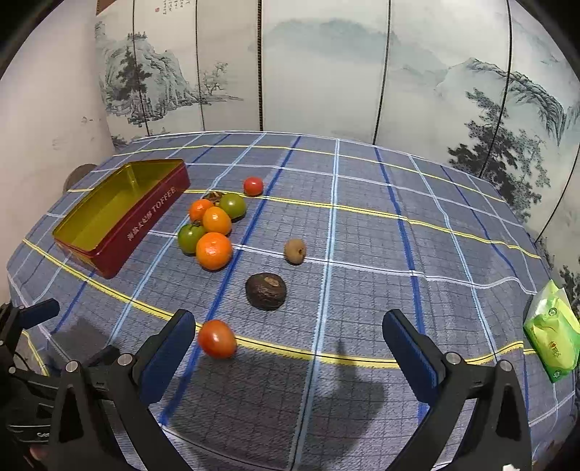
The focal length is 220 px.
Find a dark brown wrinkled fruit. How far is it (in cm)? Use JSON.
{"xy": [264, 288], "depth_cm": 19.1}
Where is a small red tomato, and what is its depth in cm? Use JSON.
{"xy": [216, 339], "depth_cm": 15.8}
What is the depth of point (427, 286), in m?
0.223
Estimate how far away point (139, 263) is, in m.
0.241
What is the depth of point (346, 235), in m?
0.282
